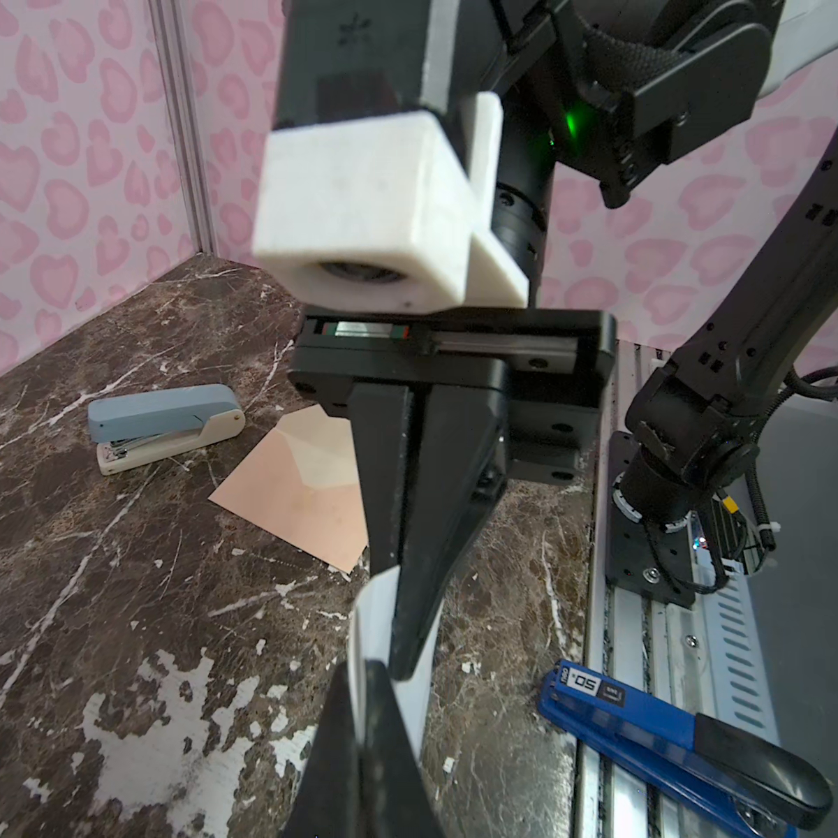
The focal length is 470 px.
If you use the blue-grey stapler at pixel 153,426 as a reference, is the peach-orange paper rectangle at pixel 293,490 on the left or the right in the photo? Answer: Right
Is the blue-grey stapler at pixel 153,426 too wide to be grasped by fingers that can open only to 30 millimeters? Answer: Yes
